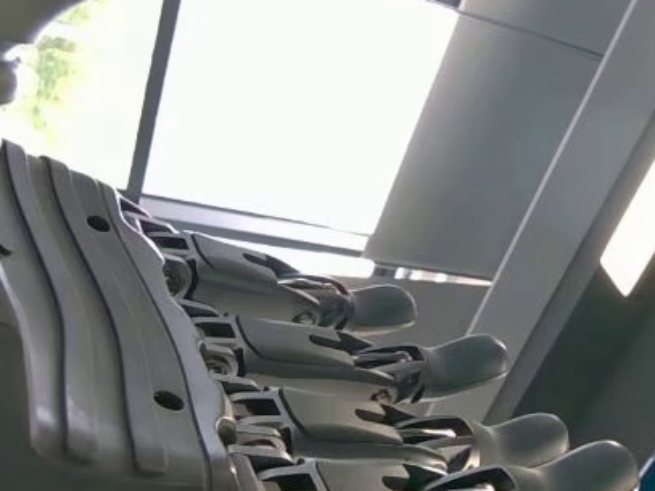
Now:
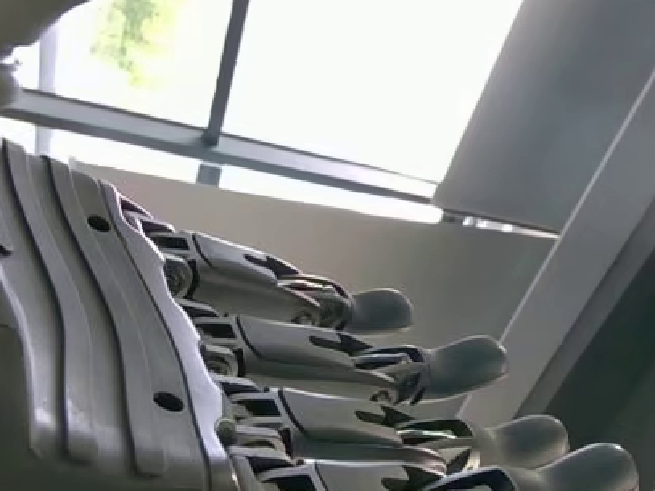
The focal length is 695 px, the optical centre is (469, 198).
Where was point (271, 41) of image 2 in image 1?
[193, 99]
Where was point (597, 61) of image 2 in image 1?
[520, 110]
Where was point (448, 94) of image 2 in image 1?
[375, 145]
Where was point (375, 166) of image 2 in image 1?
[305, 220]
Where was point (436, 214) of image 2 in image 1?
[369, 267]
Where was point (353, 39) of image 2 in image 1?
[277, 95]
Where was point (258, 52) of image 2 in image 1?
[180, 110]
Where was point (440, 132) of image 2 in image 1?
[369, 184]
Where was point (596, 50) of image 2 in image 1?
[517, 99]
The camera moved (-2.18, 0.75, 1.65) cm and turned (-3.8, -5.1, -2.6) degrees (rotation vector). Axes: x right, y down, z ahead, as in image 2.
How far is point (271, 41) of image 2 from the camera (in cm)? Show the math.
In image 1: (193, 99)
Lens distortion: small
Without the rotation = (193, 99) rotated by (3.8, 5.1, 2.6) degrees = (265, 44)
Shift in x = 265 - 271 = -6 px, too small to triangulate
Depth by eye ≈ 194.1 cm
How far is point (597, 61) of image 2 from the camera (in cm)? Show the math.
In image 1: (520, 110)
Lens distortion: small
Without the rotation = (520, 110) rotated by (3.8, 5.1, 2.6) degrees = (589, 65)
Shift in x = 589 - 597 = -8 px, too small to triangulate
Depth by eye ≈ 187.0 cm
